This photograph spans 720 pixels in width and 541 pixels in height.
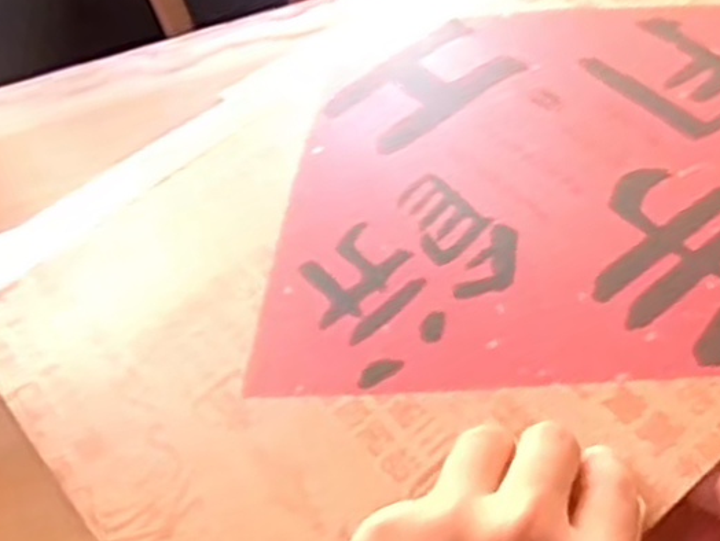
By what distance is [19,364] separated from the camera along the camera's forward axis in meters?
0.499

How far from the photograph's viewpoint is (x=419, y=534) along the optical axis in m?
0.307

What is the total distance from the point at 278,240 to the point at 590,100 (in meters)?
0.164

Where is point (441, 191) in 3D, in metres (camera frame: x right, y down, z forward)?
(0.038, -0.036, 0.486)

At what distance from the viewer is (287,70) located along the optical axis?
0.604 metres

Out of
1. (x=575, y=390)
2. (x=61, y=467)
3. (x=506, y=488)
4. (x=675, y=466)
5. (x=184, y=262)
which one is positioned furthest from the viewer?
(x=184, y=262)

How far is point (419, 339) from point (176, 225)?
0.150 meters

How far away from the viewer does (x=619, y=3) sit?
0.553m

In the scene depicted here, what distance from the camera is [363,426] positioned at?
42.6cm

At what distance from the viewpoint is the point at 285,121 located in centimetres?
56.3

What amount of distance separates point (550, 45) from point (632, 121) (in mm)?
78

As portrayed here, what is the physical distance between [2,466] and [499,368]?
242 mm

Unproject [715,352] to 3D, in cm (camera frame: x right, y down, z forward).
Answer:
(13.7, 3.2, 39.2)

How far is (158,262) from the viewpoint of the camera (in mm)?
514

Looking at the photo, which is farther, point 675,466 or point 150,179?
point 150,179

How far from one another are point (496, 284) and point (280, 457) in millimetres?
114

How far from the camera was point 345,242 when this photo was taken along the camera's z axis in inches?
19.02

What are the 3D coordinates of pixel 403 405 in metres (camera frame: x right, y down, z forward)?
(0.018, 0.054, 0.426)

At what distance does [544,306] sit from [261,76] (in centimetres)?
25.4

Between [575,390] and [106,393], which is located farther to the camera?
[106,393]

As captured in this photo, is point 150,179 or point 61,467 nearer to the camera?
point 61,467

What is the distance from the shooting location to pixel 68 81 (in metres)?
0.657

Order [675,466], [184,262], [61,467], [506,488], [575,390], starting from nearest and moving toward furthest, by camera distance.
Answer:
1. [506,488]
2. [675,466]
3. [575,390]
4. [61,467]
5. [184,262]
